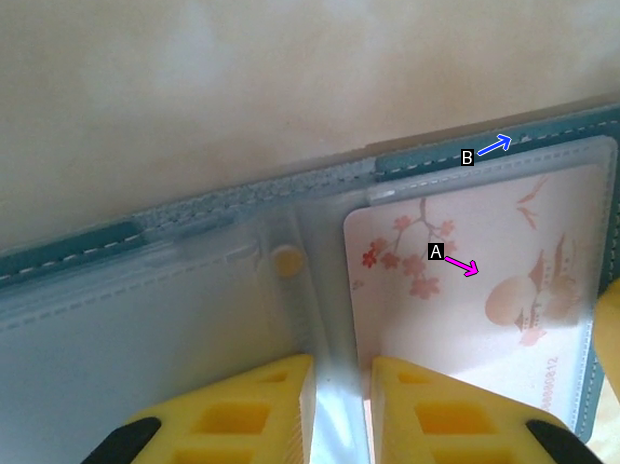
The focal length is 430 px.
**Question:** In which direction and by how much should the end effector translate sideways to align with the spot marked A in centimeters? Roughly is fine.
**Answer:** Right 3 cm.

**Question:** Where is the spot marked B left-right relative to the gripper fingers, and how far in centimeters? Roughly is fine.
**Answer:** Right 3 cm.

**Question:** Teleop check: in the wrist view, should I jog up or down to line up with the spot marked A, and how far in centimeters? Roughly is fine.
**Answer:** Up 2 cm.

